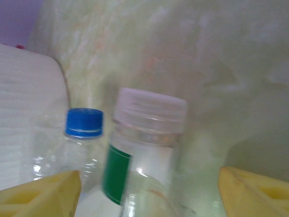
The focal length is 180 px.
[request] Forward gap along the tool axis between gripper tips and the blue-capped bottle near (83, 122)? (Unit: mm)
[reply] Roughly 49 millimetres
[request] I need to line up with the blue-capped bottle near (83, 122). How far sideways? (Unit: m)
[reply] Left by 0.050 metres
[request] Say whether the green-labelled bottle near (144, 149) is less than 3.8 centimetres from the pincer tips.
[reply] Yes
